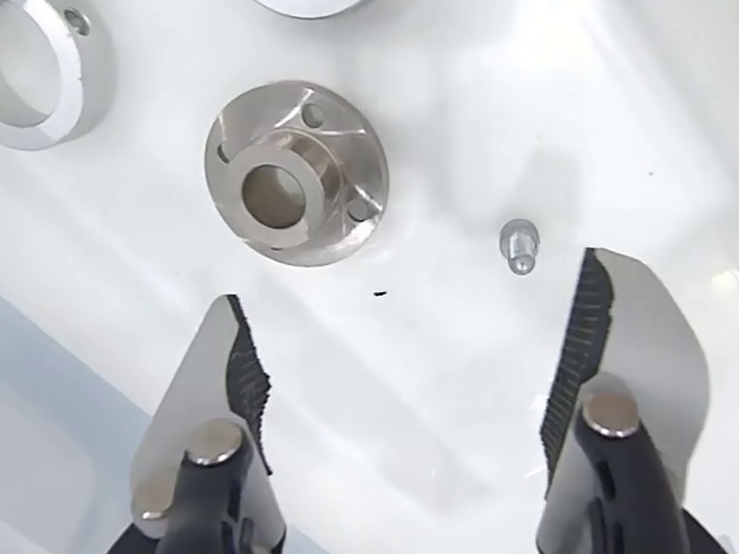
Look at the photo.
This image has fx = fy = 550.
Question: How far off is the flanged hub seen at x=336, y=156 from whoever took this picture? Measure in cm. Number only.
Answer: 15

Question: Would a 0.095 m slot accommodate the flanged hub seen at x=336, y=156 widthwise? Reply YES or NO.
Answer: YES

